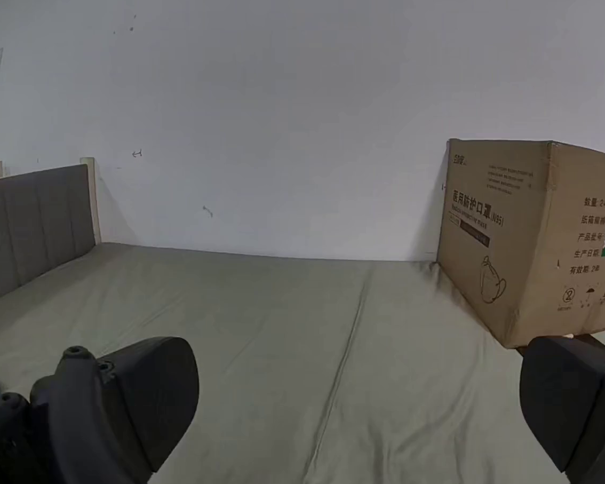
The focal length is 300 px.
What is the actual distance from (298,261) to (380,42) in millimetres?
874

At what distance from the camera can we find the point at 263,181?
44.20 inches

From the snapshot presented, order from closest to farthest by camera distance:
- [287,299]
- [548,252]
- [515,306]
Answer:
[548,252] → [515,306] → [287,299]

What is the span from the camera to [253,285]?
0.944m

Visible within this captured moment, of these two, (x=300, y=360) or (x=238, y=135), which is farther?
(x=238, y=135)

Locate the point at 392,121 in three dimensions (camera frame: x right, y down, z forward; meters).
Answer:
(0.323, -0.436, 1.006)

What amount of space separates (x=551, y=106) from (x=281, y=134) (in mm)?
1140

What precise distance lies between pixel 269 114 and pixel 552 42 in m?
1.254

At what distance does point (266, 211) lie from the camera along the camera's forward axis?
1158 mm

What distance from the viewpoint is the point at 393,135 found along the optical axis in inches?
40.22

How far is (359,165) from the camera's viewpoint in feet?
3.515

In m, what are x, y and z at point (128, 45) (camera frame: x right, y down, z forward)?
(-0.792, -0.788, 0.987)

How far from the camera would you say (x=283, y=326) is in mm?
737

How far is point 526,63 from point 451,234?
0.794 meters

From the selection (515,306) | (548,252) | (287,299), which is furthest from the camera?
(287,299)

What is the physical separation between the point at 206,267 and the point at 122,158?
0.615m

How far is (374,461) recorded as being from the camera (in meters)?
0.377

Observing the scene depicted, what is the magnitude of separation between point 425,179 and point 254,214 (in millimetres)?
671

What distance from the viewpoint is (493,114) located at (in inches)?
36.93

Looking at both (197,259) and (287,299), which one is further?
(197,259)

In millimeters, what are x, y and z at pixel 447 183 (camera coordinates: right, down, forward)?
(547, -216, 1037)

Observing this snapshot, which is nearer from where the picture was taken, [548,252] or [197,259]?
[548,252]

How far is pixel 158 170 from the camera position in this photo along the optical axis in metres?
1.147
